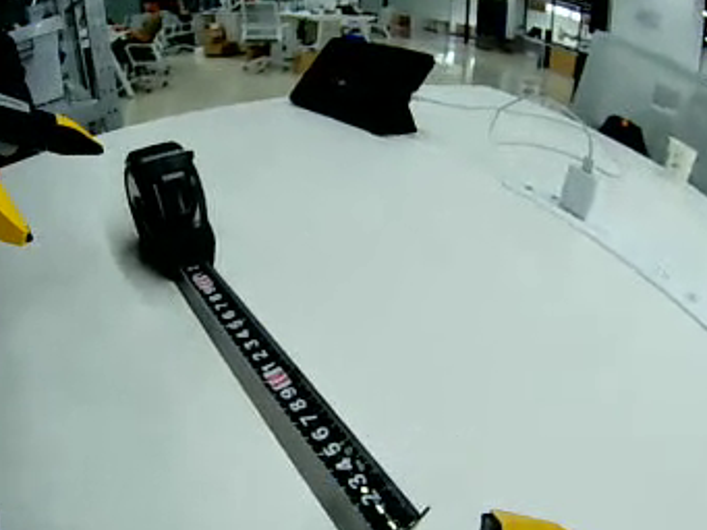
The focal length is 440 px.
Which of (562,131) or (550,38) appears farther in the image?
(550,38)

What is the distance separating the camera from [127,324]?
10.01 inches

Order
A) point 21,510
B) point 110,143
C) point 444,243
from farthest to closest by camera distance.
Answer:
point 110,143
point 444,243
point 21,510

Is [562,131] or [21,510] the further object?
[562,131]

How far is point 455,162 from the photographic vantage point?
544 mm

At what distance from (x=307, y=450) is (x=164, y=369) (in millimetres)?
99

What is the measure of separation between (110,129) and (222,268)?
0.91 m

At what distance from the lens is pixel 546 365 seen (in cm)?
27.0

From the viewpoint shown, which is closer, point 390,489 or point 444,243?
point 390,489

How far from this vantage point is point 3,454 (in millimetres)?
159

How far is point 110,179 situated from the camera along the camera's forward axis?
1.432 feet

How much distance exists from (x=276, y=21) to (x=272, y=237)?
478.7 centimetres

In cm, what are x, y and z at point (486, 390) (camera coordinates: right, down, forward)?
(8.2, 7.2, 24.8)

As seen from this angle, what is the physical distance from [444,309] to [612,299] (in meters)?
0.18

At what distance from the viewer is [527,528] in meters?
0.09

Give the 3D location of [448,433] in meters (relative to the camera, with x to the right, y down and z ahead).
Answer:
(0.054, 0.087, 0.219)

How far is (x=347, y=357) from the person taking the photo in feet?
0.84

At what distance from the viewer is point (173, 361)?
0.770 ft

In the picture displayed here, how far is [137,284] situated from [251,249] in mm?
93

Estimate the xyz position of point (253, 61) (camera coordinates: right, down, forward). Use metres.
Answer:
(-0.955, -2.224, 4.302)

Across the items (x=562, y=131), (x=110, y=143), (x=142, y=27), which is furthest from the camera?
(x=142, y=27)

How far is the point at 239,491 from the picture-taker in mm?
176

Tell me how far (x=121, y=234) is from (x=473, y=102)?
2.514 feet
